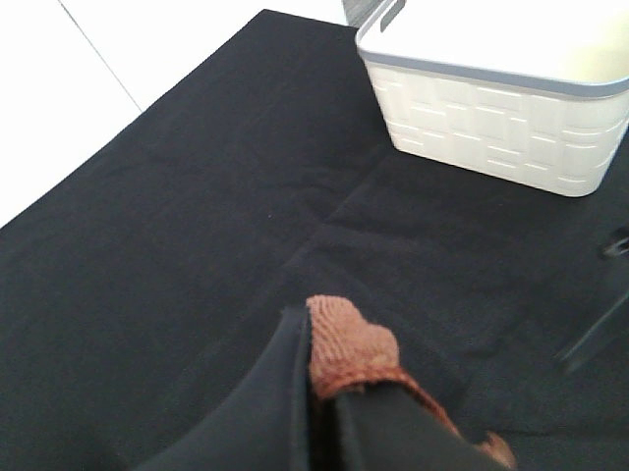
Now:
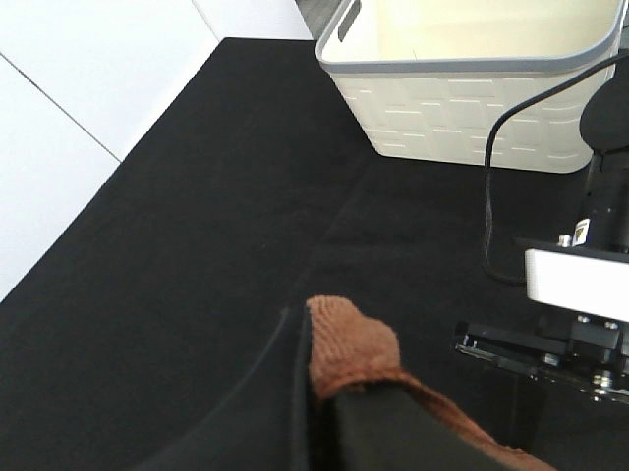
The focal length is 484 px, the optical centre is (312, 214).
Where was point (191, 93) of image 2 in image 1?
[221, 57]
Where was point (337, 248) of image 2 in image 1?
[340, 230]
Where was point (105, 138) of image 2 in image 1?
[130, 87]
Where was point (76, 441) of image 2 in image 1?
[59, 367]
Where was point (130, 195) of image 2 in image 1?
[146, 146]
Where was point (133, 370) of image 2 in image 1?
[124, 311]
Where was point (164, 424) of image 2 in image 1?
[147, 365]
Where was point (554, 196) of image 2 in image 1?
[556, 216]
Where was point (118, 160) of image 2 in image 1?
[140, 109]
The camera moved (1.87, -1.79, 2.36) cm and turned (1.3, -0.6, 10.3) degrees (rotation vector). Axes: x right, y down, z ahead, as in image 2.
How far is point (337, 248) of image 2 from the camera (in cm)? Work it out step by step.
Same point in image 1: (340, 230)
Lens distortion: small
With the camera's turn undone = (340, 230) rotated by (-1.3, 0.6, -10.3) degrees = (348, 235)
Shift in y = 235 - 248 = -13 px
Pixels from centre = 235 - 214 = 21 px
Depth = (focal length · move down - pixels from centre · move ahead) / shift = (484 · (-1.79) - 21 · 2.36) / (-13) = (-866.36 - 49.56) / (-13) = -915.92 / (-13) = 70.5 cm
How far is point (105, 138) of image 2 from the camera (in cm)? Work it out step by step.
Same point in image 1: (130, 87)
Lens distortion: small
With the camera's turn undone = (130, 87) rotated by (-1.3, 0.6, -10.3) degrees = (118, 133)
Shift in x = 118 - 105 = 13 px
Pixels from centre = 118 - 312 = -194 px
Depth = (focal length · move right - pixels from centre · move ahead) / shift = (484 · 1.87 - (-194) · 2.36) / 13 = (905.08 - (-457.84)) / 13 = 1362.92 / 13 = 104.8 cm
